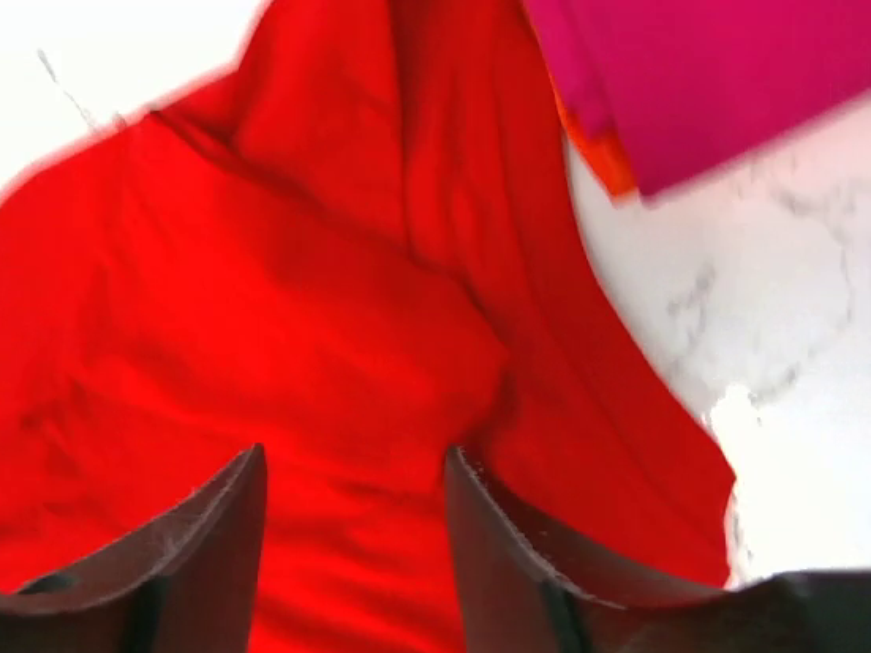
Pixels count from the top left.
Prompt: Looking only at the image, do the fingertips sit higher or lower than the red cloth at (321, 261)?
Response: Lower

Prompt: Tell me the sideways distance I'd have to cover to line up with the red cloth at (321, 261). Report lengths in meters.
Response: 0.012 m to the left

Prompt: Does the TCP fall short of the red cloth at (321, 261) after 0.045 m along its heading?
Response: Yes

